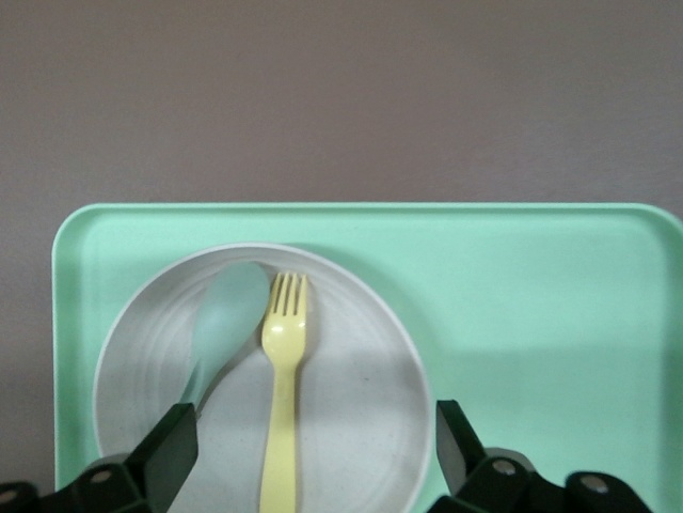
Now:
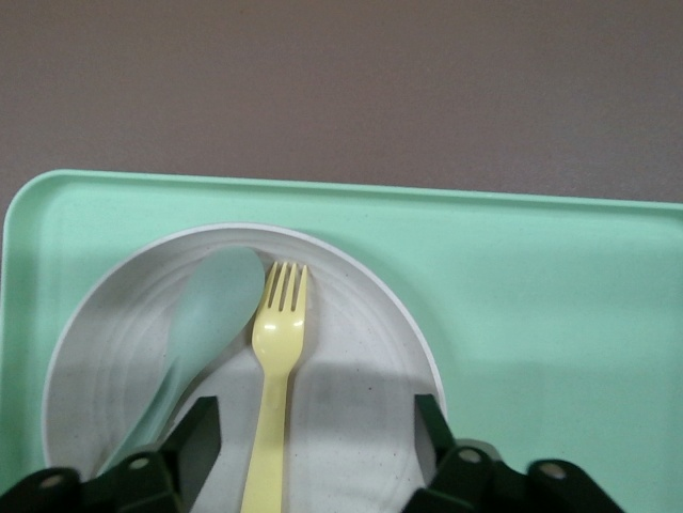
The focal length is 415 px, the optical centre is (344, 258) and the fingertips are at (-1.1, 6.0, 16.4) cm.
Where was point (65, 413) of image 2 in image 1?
[111, 408]
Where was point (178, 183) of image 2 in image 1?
[192, 209]
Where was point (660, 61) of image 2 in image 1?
[616, 71]
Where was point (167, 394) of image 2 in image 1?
[193, 390]
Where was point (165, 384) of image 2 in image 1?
[192, 381]
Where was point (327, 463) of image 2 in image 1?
[332, 445]
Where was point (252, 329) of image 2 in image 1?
[262, 332]
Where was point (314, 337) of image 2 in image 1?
[315, 336]
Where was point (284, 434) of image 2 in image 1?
[294, 421]
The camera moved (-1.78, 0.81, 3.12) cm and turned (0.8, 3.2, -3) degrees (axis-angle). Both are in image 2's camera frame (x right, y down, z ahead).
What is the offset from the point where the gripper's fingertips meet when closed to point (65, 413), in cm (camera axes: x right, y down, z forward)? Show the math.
Match in image 1: (111, 408)
Lens distortion: small
Without the rotation = (111, 408) rotated by (-0.8, -3.2, 3) degrees = (70, 406)
Parallax in y = 406 - 413 = -7 px, too small to triangulate
Depth by eye ≈ 20.5 cm
Right of the camera ≈ -14.0 cm
Down from the camera ≈ 7.8 cm
From the fingertips = (right, down, depth) - fingertips = (-14.0, 7.8, 20.5) - (-1.1, 6.0, 16.4) = (-12.9, 1.8, 4.1) cm
Between the fingers? no
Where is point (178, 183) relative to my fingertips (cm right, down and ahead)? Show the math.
Match in image 1: (192, 209)
Lens distortion: small
Without the rotation = (192, 209) rotated by (-0.8, -3.2, 3) degrees = (168, 205)
Parallax in y = 205 - 183 = 22 px
Pixels from centre = 205 - 258 = -53 px
Depth = (focal length · move down - pixels from centre · move ahead) / parallax = (415 · 0.81 - (-53) · 3.12) / 22 = (336.15 - (-165.36)) / 22 = 501.51 / 22 = 22.8 cm
Right of the camera = (x - centre x) · depth / focal length = (178 - 344) · 22.8 / 415 = -9.1 cm
Down from the camera = (y - centre y) · depth / focal length = (183 - 258) · 22.8 / 415 = -4.1 cm
From the fingertips = (right, down, depth) - fingertips = (-9.1, -4.1, 22.8) - (-1.1, 6.0, 16.4) = (-8.0, -10.1, 6.4) cm
Between the fingers? no
